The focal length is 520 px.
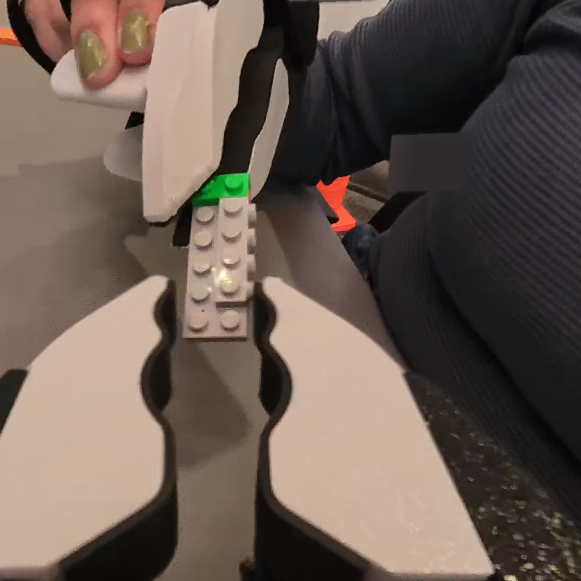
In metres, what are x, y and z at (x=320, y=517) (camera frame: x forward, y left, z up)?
(0.069, -0.003, -0.031)

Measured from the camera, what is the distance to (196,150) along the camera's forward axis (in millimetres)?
134

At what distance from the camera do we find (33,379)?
0.086 meters

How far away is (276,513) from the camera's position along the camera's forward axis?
0.227 ft

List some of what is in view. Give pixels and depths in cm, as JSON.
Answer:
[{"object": "grey studded plate", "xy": [219, 271], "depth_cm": 13.3}]

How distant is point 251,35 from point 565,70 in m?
0.187

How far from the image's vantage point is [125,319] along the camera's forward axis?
10.5cm

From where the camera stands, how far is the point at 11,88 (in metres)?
0.325

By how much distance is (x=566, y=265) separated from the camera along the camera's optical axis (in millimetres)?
253

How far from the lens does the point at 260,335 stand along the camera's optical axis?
0.389ft

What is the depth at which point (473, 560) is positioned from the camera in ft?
0.219

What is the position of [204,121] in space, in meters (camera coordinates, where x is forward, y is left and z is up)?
(0.135, 0.024, 0.043)
